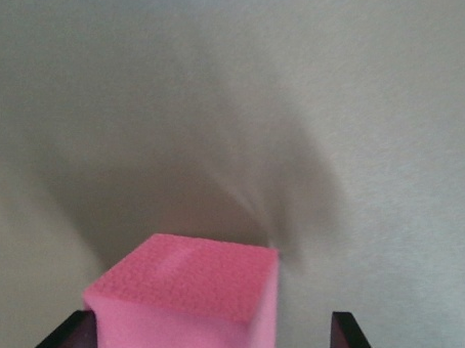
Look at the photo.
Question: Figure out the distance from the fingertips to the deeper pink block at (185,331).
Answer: About 3.2 centimetres

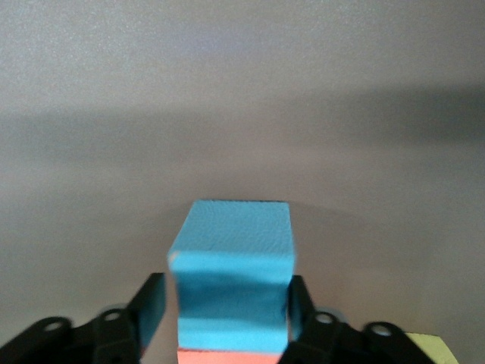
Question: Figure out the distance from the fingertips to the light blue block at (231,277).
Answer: About 3.4 centimetres

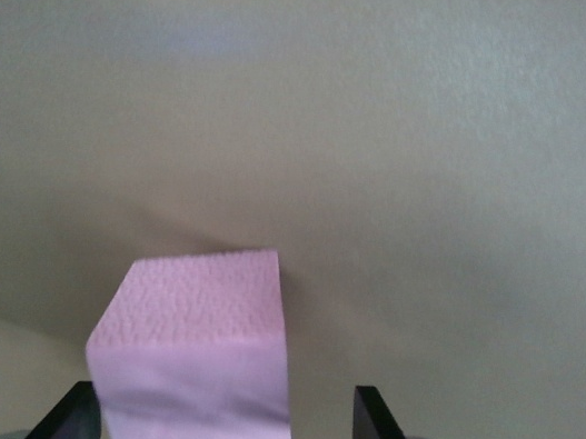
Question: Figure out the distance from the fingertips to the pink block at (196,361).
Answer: About 4.6 centimetres

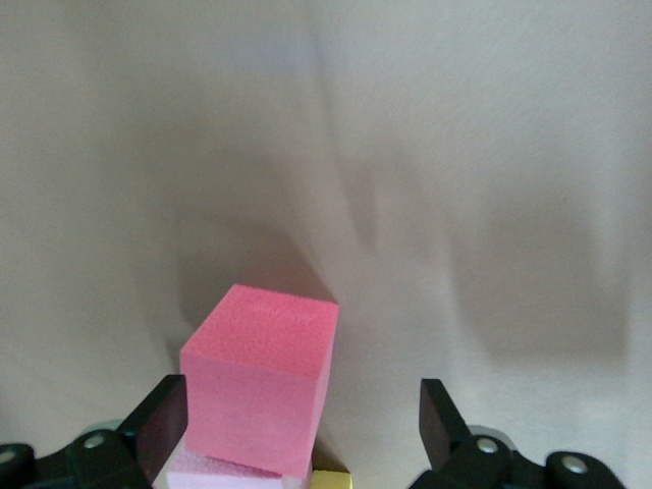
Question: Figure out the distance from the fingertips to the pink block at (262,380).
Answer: About 1.9 centimetres

